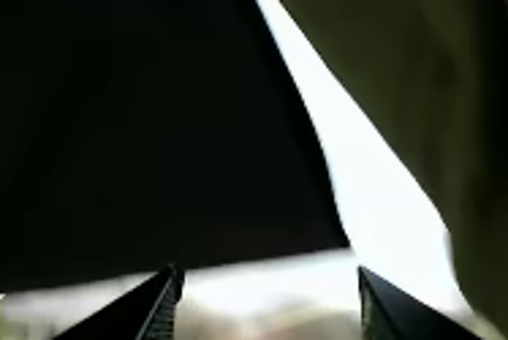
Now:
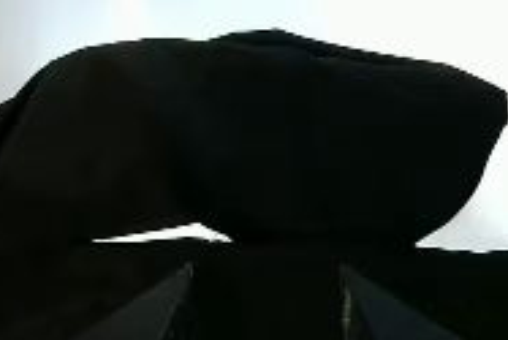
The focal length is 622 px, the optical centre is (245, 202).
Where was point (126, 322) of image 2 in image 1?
on the gripper
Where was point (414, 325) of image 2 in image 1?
on the gripper
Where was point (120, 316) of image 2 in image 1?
on the gripper
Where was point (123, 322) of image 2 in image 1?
on the gripper
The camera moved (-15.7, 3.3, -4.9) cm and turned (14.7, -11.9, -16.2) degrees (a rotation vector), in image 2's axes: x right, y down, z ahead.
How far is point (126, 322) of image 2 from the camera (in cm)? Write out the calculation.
Same point in image 1: it moves with the camera, so can't triangulate
Estimated depth: about 12.9 cm
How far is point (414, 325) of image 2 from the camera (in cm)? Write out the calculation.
Same point in image 1: it moves with the camera, so can't triangulate
Estimated depth: about 12.7 cm
